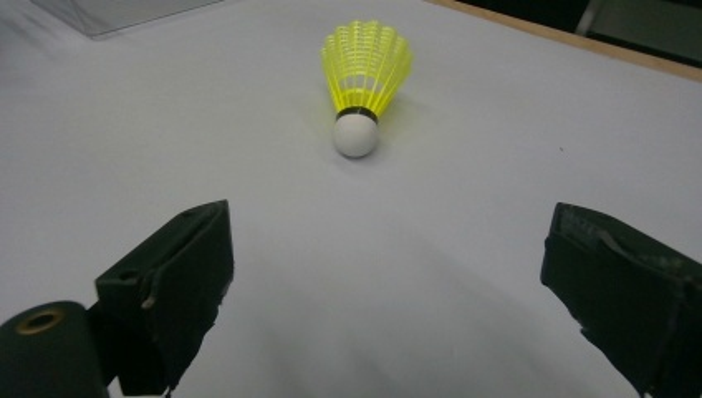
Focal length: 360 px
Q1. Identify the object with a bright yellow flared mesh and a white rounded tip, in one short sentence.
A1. It is a badminton shuttlecock.

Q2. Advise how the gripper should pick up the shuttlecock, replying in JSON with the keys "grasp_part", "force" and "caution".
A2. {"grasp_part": "the rounded base", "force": "gentle", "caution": "avoid crushing the flexible skirt"}

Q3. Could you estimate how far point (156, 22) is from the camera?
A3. Depth: 35.8 centimeters.

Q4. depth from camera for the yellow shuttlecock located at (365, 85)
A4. It's roughly 22.1 centimeters from the lens.

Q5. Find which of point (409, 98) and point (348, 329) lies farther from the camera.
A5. I'd go with point (409, 98).

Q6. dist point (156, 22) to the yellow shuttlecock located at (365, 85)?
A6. That's roughly 26.8 centimeters.

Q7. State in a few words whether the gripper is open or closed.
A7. The gripper is open.

